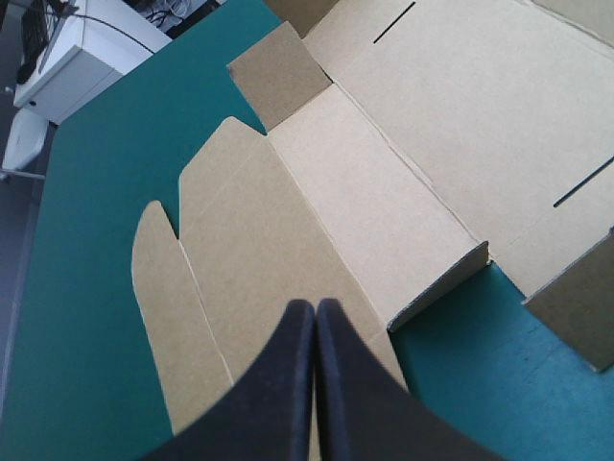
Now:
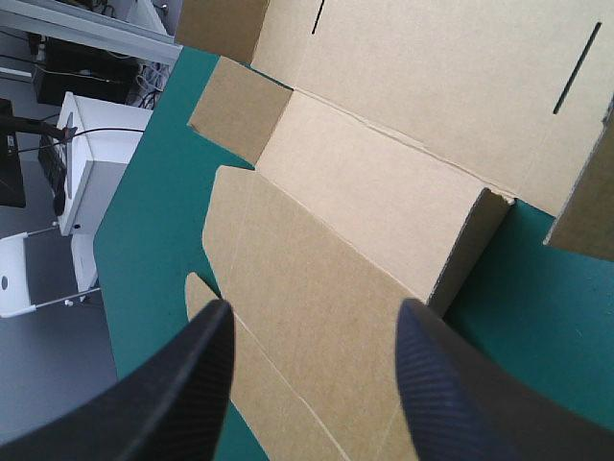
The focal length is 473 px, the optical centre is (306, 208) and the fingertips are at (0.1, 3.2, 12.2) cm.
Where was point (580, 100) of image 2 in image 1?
[580, 205]
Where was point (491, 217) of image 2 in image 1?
[469, 270]
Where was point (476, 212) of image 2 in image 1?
[464, 262]
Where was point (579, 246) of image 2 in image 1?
[546, 317]
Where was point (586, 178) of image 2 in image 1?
[577, 266]
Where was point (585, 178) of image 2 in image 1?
[577, 266]
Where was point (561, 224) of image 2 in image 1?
[541, 294]
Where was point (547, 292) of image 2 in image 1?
[484, 346]
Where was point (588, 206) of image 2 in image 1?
[567, 289]
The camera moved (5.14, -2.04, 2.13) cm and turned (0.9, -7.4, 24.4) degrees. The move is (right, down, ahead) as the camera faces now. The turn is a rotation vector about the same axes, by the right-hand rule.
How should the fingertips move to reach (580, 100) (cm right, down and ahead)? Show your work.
Match in image 1: (580, 205)
Lens distortion: small
Corrected for the turn = (580, 205) rotated by (-0.9, 7.4, -24.4) degrees = (639, 76)
Disparity in x = 639 - 580 = 59 px
Pixels from centre = 639 - 306 = 333 px
Depth = (focal length × move right - pixels from centre × move ahead) / disparity = (473 × 5.14 - 333 × 2.13) / 59 = (2431.22 - 709.29) / 59 = 1721.93 / 59 = 29.2 cm
Right of the camera = (x - centre x) × depth / focal length = (580 - 306) × 29.2 / 473 = 16.9 cm
Down from the camera = (y - centre y) × depth / focal length = (100 - 208) × 29.2 / 473 = -6.7 cm
Offset = (right, down, depth) - fingertips = (16.9, -6.7, 29.2) - (0.1, 3.2, 12.2) = (16.8, -9.9, 17.0) cm
Between the fingers? no
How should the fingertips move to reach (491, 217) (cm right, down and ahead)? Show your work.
Match in image 1: (469, 270)
Lens distortion: small
Corrected for the turn = (469, 270) rotated by (-0.9, 7.4, -24.4) degrees = (553, 191)
Disparity in x = 553 - 491 = 62 px
Pixels from centre = 553 - 306 = 247 px
Depth = (focal length × move right - pixels from centre × move ahead) / disparity = (473 × 5.14 - 247 × 2.13) / 62 = (2431.22 - 526.11) / 62 = 1905.11 / 62 = 30.7 cm
Right of the camera = (x - centre x) × depth / focal length = (491 - 306) × 30.7 / 473 = 12.0 cm
Down from the camera = (y - centre y) × depth / focal length = (217 - 208) × 30.7 / 473 = 0.6 cm
Offset = (right, down, depth) - fingertips = (12.0, 0.6, 30.7) - (0.1, 3.2, 12.2) = (11.9, -2.6, 18.5) cm
Between the fingers? no
